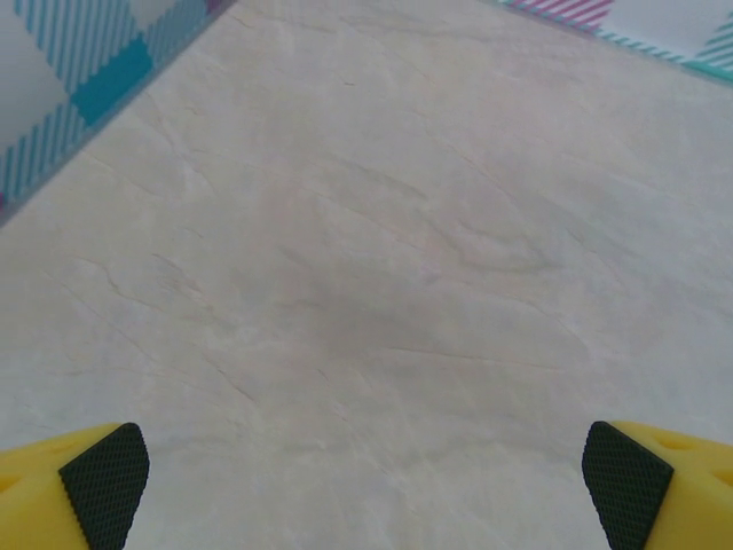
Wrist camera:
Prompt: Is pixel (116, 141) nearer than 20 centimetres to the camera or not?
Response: no

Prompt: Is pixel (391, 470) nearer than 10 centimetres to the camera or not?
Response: no

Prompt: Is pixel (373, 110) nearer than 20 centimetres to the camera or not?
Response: no

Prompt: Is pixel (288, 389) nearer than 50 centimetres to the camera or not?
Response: yes

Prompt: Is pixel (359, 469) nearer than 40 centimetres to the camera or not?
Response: yes

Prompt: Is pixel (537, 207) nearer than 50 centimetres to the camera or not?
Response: yes

